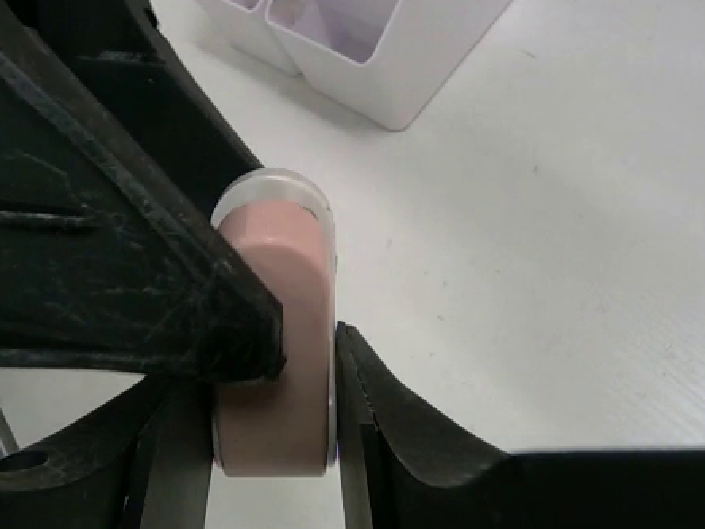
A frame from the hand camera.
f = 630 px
Q: Can you tell me whether pixel (x=634, y=19) or pixel (x=267, y=139) is closer to the camera?
[a] pixel (x=634, y=19)
[b] pixel (x=267, y=139)
A: a
Q: Tell me the distance between the white organiser tray at (x=434, y=43) and pixel (x=635, y=308).
[a] 18.5 cm
[b] 74.5 cm
[c] 46.9 cm
[d] 29.5 cm
A: a
Q: Estimate depth: the white organiser tray at (x=434, y=43).
[a] 56.7 cm
[b] 24.7 cm
[c] 37.4 cm
A: c
Q: Please report the distance between the lens and pixel (x=540, y=172).
[a] 36.3 cm
[b] 51.7 cm
[c] 73.8 cm
A: a
Q: Is pixel (x=442, y=62) nearer the camera than pixel (x=635, y=308) is?
[a] No
[b] Yes
A: a
Q: Okay, pixel (x=107, y=115) versus pixel (x=567, y=347): which one's closer to the camera?
[a] pixel (x=107, y=115)
[b] pixel (x=567, y=347)
A: a
